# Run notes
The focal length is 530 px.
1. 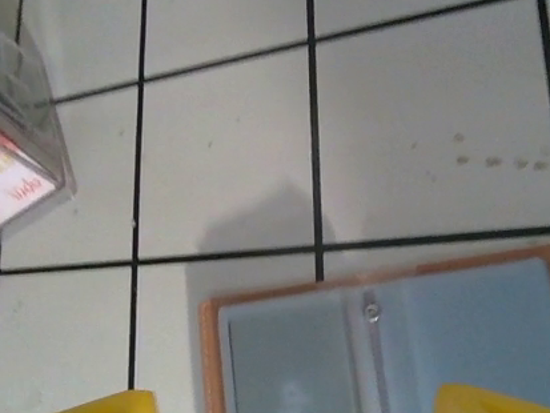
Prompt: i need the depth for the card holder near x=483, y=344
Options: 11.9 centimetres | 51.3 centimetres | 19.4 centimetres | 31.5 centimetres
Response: 19.4 centimetres

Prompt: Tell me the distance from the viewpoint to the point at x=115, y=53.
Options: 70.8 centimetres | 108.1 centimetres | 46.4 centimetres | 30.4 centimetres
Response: 30.4 centimetres

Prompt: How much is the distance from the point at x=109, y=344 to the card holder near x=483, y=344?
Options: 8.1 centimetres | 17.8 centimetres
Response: 17.8 centimetres

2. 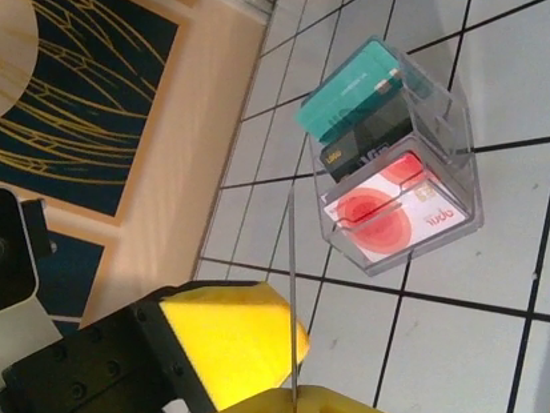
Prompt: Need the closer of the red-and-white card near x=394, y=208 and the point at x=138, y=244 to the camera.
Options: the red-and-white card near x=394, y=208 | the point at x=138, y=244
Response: the red-and-white card near x=394, y=208

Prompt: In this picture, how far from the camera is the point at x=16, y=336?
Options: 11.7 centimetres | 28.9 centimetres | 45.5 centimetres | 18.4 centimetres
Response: 18.4 centimetres

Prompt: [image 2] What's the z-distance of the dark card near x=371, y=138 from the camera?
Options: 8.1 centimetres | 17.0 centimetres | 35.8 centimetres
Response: 35.8 centimetres

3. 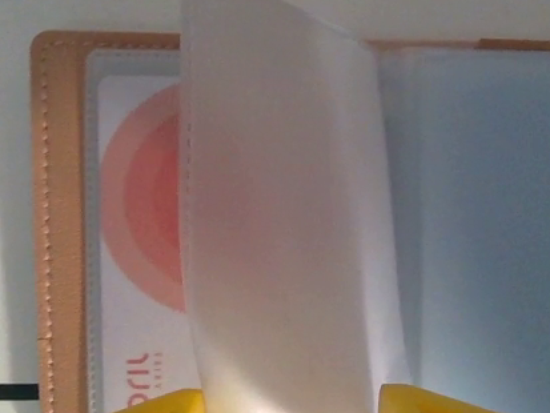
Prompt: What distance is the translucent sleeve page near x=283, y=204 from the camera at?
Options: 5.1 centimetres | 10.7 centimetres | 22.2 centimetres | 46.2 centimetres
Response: 10.7 centimetres

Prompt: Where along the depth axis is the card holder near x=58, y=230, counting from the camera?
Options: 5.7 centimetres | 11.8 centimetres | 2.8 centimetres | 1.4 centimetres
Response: 11.8 centimetres

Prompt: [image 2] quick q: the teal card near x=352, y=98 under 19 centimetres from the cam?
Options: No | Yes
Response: No

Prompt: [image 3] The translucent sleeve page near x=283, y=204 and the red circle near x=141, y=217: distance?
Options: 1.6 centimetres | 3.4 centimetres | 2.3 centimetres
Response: 3.4 centimetres

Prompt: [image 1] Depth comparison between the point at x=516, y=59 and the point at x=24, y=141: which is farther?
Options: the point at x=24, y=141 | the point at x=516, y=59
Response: the point at x=24, y=141

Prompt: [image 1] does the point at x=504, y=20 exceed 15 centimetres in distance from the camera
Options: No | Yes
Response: Yes

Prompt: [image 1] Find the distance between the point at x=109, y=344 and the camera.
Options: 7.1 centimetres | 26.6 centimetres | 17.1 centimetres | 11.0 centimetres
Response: 26.6 centimetres

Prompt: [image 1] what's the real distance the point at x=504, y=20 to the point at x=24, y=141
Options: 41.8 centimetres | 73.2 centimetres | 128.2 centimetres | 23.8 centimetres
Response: 23.8 centimetres

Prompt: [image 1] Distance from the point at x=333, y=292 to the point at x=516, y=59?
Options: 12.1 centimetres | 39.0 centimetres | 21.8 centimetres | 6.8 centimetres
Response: 12.1 centimetres

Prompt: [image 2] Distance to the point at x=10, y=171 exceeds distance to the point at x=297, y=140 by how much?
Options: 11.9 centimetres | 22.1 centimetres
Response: 11.9 centimetres

